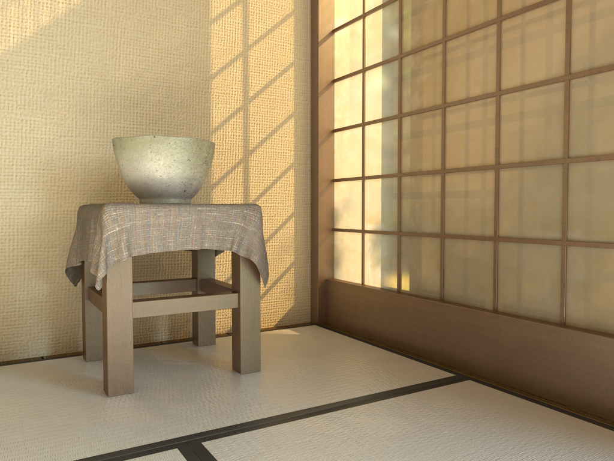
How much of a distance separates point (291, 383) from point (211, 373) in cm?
30

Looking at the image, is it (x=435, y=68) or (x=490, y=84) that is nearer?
(x=490, y=84)

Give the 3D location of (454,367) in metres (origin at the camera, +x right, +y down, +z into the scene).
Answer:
(0.54, 0.50, 1.96)

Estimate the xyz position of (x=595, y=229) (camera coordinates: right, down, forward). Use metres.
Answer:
(0.84, 0.00, 1.54)

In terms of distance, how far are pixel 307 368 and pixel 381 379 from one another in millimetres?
280

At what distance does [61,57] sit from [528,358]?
6.73 ft

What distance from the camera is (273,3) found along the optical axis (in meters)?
2.59

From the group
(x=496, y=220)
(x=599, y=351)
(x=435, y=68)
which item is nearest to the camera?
(x=599, y=351)

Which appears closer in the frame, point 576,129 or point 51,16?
point 576,129

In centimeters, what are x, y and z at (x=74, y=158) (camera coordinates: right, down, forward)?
(-94, -29, 215)

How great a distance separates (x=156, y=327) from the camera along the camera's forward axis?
7.70 ft

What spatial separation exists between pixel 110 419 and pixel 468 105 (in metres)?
1.57

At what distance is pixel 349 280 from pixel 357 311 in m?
0.19

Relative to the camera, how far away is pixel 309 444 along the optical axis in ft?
4.26

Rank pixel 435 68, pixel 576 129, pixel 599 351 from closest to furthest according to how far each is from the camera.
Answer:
1. pixel 599 351
2. pixel 576 129
3. pixel 435 68

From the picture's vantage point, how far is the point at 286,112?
264cm

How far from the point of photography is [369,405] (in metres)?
1.56

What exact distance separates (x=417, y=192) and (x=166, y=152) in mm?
1012

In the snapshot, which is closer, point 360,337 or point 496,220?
point 496,220

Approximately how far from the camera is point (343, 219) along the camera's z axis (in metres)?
2.65

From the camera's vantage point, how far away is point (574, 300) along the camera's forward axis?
160 centimetres

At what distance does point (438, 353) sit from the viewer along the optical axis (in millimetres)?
2032

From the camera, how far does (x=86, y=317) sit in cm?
199
